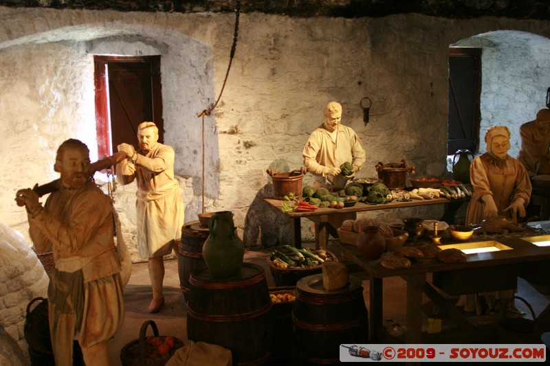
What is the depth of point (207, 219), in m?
5.629
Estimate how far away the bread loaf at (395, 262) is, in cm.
393.2
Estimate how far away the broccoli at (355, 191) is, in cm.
659.8
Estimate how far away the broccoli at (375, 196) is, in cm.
643.4
